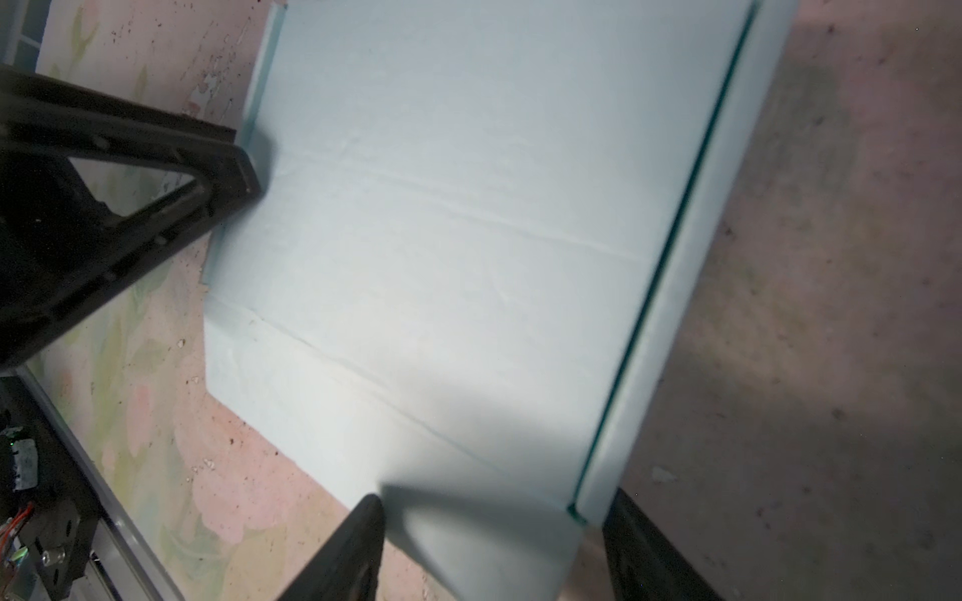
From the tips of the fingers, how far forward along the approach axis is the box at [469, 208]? 2.3 cm
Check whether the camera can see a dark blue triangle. nope
